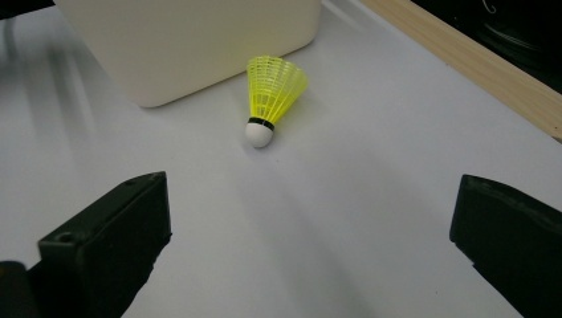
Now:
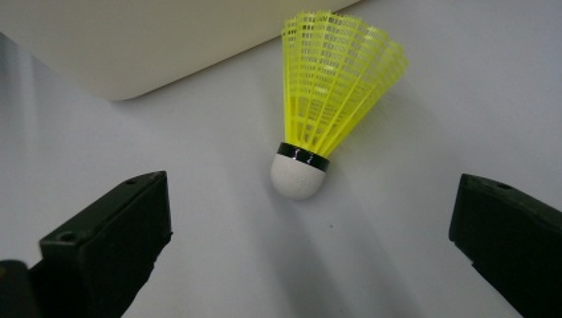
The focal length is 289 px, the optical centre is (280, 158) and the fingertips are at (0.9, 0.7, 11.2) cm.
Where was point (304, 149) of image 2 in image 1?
[261, 118]
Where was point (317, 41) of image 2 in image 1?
[264, 68]
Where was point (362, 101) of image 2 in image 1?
[287, 95]
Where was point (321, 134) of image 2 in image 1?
[269, 110]
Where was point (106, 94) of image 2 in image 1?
[143, 100]
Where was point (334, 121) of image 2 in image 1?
[274, 104]
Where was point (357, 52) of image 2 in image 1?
[282, 72]
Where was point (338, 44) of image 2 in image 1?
[273, 69]
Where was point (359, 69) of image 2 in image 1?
[284, 80]
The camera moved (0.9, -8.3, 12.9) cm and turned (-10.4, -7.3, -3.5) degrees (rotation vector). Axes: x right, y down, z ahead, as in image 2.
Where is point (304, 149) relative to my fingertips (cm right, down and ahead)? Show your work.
Match in image 1: (261, 118)
Lens distortion: small
Without the rotation = (261, 118) rotated by (10.4, 7.3, 3.5) degrees = (302, 62)
Disparity in y = 62 - 149 = -87 px
Pixels from centre = 62 - 158 = -96 px
Depth = (focal length × move down - pixels from centre × move ahead) / disparity = (289 × (-8.3) - (-96) × 12.9) / (-87) = (-2398.7 - (-1238.4)) / (-87) = -1160.3 / (-87) = 13.3 cm
Right of the camera = (x - centre x) × depth / focal length = (304 - 280) × 13.3 / 289 = 1.1 cm
Down from the camera = (y - centre y) × depth / focal length = (149 - 158) × 13.3 / 289 = -0.4 cm
Offset = (right, down, depth) - fingertips = (1.1, -0.4, 13.3) - (0.9, 0.7, 11.2) = (0.2, -1.1, 2.1) cm
Would closing now pinch that exact spot? no
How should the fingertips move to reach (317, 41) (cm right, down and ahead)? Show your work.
Match in image 1: (264, 68)
Lens distortion: small
Without the rotation = (264, 68) rotated by (10.4, 7.3, 3.5) degrees = (309, 6)
Disparity in y = 6 - 41 = -35 px
Pixels from centre = 6 - 158 = -152 px
Depth = (focal length × move down - pixels from centre × move ahead) / disparity = (289 × (-8.3) - (-152) × 12.9) / (-35) = (-2398.7 - (-1960.8)) / (-35) = -437.9 / (-35) = 12.5 cm
Right of the camera = (x - centre x) × depth / focal length = (317 - 280) × 12.5 / 289 = 1.6 cm
Down from the camera = (y - centre y) × depth / focal length = (41 - 158) × 12.5 / 289 = -5.1 cm
Offset = (right, down, depth) - fingertips = (1.6, -5.1, 12.5) - (0.9, 0.7, 11.2) = (0.7, -5.8, 1.3) cm
Would closing now pinch that exact spot? no
